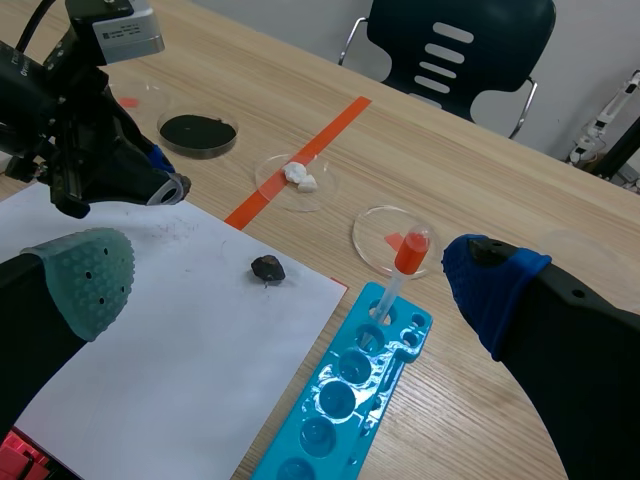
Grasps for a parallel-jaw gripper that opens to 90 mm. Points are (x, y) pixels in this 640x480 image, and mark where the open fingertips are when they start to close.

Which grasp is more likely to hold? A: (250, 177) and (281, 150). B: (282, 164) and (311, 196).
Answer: B

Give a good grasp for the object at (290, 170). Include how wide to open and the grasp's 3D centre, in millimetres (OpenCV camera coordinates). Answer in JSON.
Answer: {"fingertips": [[286, 188], [309, 171]], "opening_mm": 41, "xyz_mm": [-30, -62, 424]}

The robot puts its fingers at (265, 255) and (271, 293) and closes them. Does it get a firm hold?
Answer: Yes

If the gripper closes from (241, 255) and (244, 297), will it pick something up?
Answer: No

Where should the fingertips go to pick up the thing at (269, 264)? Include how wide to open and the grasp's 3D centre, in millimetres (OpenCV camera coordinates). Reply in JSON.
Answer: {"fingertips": [[241, 265], [295, 280]], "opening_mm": 48, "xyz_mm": [-50, 31, 338]}

